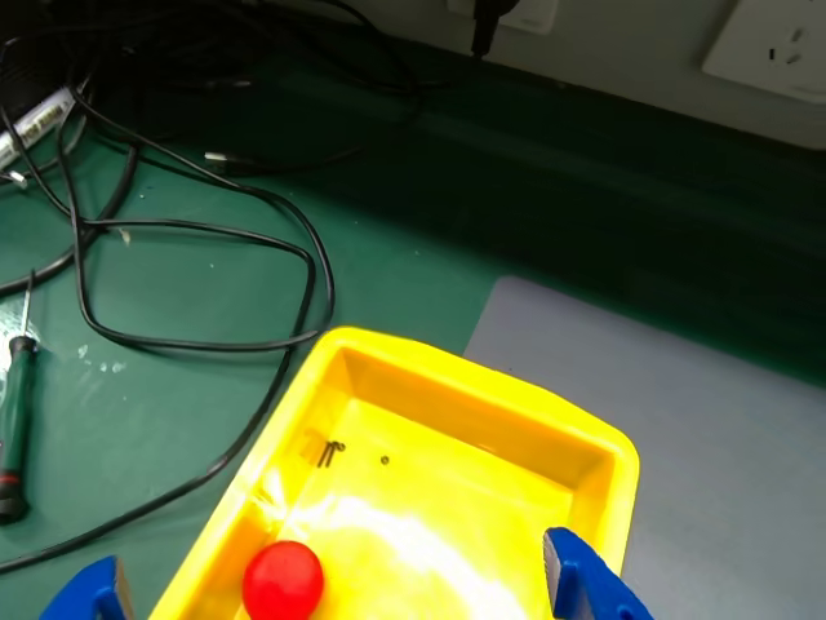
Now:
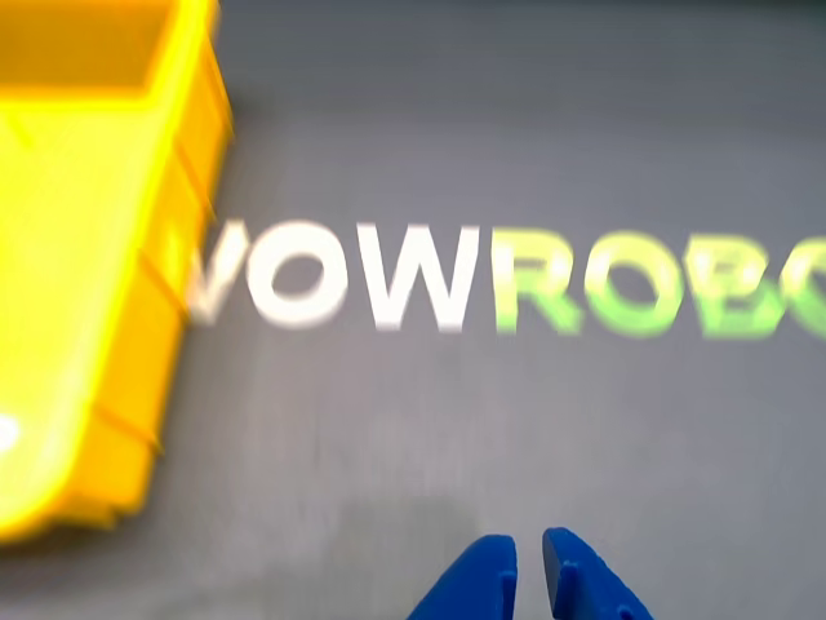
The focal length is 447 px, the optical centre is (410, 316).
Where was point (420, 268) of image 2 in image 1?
out of view
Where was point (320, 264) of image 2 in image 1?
out of view
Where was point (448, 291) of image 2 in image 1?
out of view
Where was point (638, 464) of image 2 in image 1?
out of view
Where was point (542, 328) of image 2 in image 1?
out of view
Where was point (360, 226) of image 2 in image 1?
out of view
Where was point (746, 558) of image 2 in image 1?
out of view
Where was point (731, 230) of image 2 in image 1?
out of view
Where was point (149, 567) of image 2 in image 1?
out of view
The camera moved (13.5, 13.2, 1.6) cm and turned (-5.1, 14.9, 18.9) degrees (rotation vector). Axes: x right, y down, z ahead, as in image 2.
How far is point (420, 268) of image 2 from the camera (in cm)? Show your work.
In image 1: out of view, so can't triangulate
Depth by eye ≈ 20.2 cm
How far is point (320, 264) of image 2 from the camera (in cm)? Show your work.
In image 1: out of view, so can't triangulate
Depth by eye ≈ 20.0 cm
